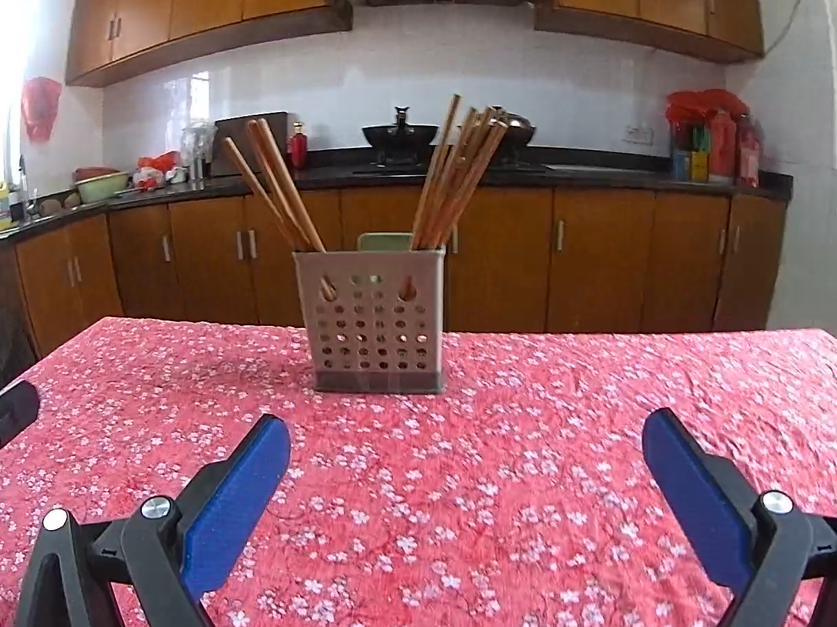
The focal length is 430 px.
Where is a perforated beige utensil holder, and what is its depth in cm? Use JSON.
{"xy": [370, 307], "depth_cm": 37.0}
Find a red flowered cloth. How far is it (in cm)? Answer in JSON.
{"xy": [469, 562], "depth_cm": 22.1}
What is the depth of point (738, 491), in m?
0.07
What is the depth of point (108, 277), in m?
1.39
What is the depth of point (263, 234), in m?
1.45
